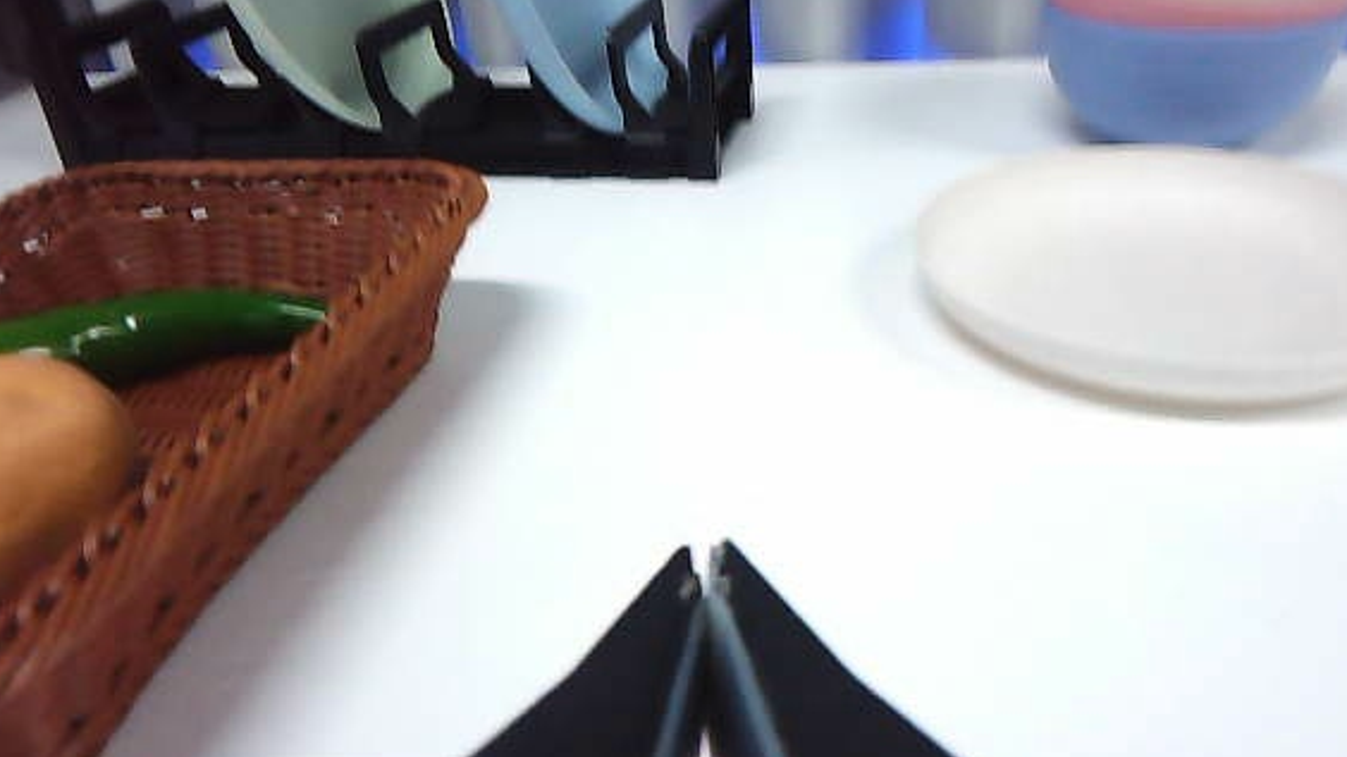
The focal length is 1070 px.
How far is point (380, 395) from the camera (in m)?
0.39
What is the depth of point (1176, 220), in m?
0.48
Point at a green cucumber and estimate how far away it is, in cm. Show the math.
Position in the image: (127, 330)
Opposite edges: (118, 297), (133, 381)
Size in the image = sqrt((133 - 118)^2 + (381 - 297)^2) = 85 px
Physical size: about 3.1 cm
Depth = focal length * physical size / size in the image = 1070 * 3.1 / 85 = 39.0 cm
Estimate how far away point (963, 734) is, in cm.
25.7
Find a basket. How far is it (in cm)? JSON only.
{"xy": [283, 371], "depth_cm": 29.5}
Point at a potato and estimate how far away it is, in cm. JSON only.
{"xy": [8, 478], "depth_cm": 26.5}
